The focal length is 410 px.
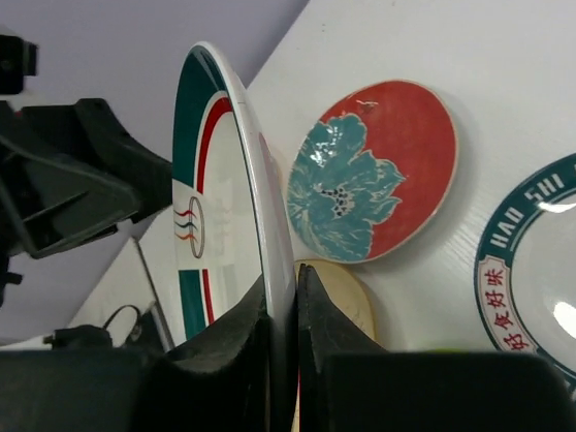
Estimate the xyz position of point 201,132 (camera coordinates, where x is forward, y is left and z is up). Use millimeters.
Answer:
(227, 47, 46)

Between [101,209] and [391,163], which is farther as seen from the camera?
[391,163]

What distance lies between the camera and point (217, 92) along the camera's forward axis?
7.58 inches

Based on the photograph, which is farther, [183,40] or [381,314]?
[183,40]

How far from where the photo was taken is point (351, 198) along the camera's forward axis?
1.500 feet

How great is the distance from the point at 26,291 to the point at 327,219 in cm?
62.7

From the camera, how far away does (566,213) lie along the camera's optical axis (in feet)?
1.018

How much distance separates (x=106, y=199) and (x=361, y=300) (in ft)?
0.839

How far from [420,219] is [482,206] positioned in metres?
0.056

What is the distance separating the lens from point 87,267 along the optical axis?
79.8 centimetres

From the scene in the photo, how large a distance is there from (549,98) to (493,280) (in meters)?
0.175

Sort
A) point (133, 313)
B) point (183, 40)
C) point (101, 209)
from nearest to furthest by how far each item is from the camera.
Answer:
point (101, 209)
point (183, 40)
point (133, 313)

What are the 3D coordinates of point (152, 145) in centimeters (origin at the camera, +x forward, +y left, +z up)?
(71.5, 23.4, 12.2)

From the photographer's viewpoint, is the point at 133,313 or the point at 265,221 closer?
the point at 265,221

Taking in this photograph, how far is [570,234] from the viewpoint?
30.3cm

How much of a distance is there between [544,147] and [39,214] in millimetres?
384

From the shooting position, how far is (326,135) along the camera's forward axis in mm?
507

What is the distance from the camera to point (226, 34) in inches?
26.33

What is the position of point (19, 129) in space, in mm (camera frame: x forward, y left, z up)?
(251, 162, 52)

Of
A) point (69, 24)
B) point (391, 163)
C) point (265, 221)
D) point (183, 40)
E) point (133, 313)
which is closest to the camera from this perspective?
point (265, 221)

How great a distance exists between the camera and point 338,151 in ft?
1.621

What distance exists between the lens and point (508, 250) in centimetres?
32.5

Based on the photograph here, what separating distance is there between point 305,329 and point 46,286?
841 mm
